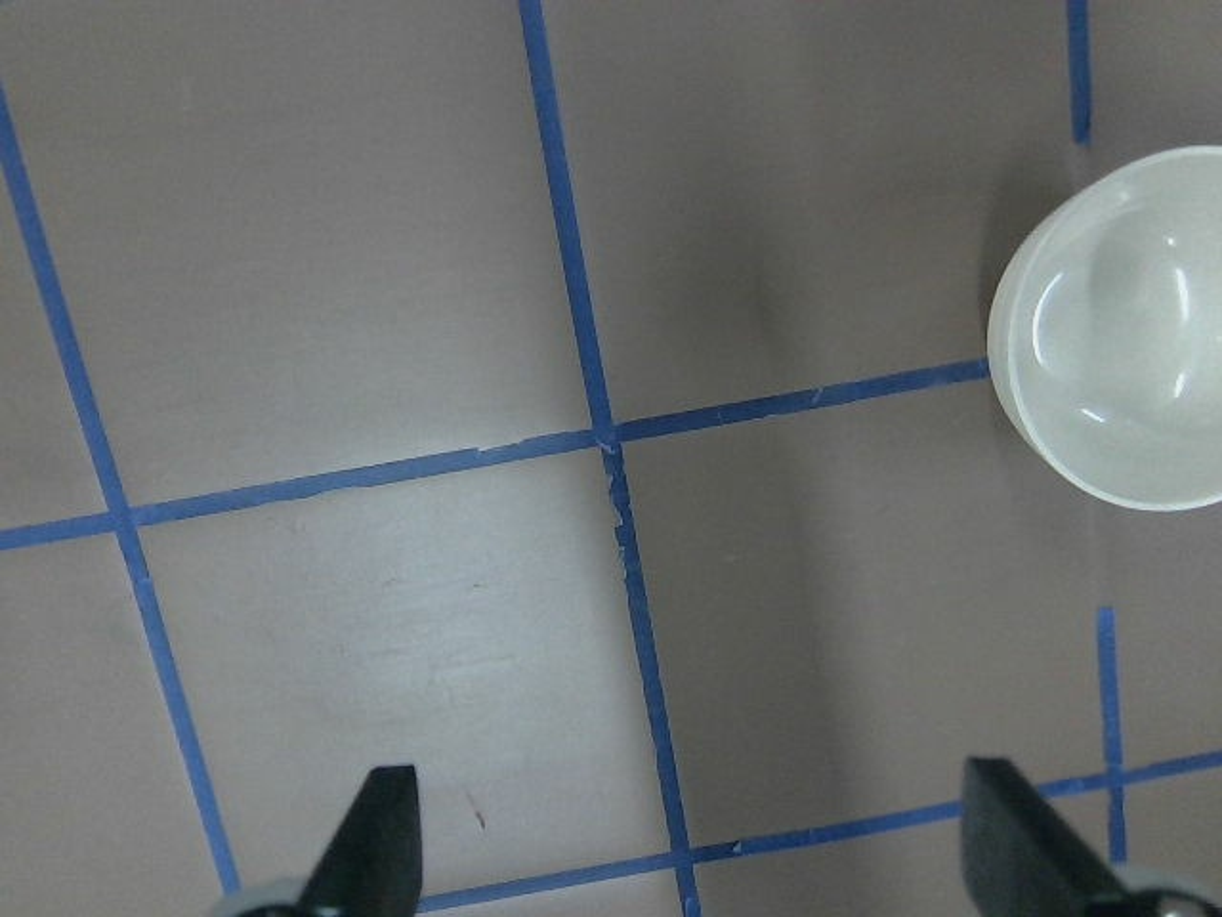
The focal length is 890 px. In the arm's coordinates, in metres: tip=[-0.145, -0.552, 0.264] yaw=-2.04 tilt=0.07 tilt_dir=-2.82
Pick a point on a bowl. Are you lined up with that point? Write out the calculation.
Bowl: at (1104, 319)
Where the gripper would land: (617, 488)
Gap right in the picture ≈ 0.237 m
Gap up in the picture ≈ 0.076 m
Picture right, in the arm's axes = (cos(yaw), sin(yaw)) = (cos(-2.04), sin(-2.04)) = (-0.452, -0.892)
Picture up, in the arm's axes = (-sin(yaw), cos(yaw)) = (0.892, -0.452)
Move = gap right × picture right + gap up × picture up = 0.237 × (-0.452, -0.892) + 0.076 × (0.892, -0.452) = (-0.039, -0.246) m
Target = tip + move = (-0.145, -0.552) + (-0.039, -0.246) = (-0.184, -0.798) m
Length of the move = √((-0.039)² + (-0.246)²) = 0.249 m
Lined up (within 0.02 m)? 0.249 ≥ 0.02, so no
